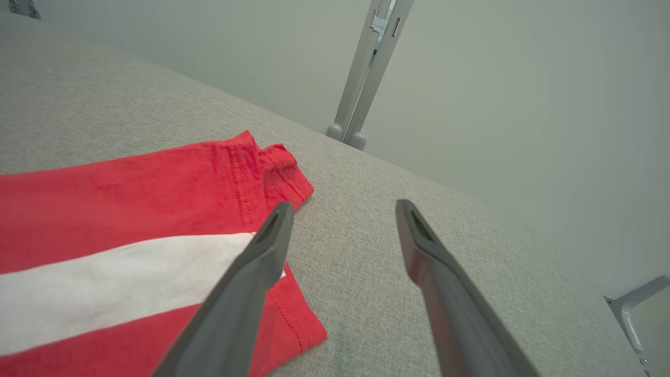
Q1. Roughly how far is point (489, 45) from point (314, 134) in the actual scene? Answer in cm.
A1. It comes to 41.3 centimetres.

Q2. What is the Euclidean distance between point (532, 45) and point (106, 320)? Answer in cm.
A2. About 68.6 centimetres, straight-line.

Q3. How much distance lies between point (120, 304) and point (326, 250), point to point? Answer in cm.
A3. Around 12.9 centimetres.

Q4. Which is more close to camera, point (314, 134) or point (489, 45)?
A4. The nearer one is point (314, 134).

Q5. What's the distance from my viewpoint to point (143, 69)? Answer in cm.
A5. That's 34.1 centimetres.

